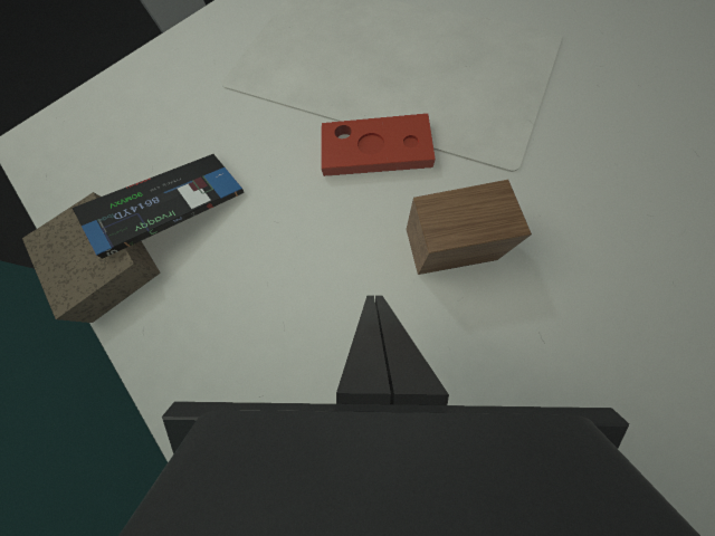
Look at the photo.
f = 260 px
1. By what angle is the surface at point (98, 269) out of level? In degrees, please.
0
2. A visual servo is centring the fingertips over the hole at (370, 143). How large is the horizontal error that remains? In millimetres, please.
178
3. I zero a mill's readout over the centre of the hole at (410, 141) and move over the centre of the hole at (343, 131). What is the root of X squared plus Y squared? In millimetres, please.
74
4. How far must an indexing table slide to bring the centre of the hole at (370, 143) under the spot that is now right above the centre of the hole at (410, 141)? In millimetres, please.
42
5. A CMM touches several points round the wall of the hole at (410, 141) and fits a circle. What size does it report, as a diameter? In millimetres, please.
16
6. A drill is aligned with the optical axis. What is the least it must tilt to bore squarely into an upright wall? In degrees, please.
72
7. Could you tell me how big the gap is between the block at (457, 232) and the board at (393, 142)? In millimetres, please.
63
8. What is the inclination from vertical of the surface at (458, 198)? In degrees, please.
90
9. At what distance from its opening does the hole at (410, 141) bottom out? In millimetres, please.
3
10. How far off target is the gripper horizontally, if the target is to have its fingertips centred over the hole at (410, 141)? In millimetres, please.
182
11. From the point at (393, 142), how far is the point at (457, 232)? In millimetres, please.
138
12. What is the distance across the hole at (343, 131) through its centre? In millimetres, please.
19
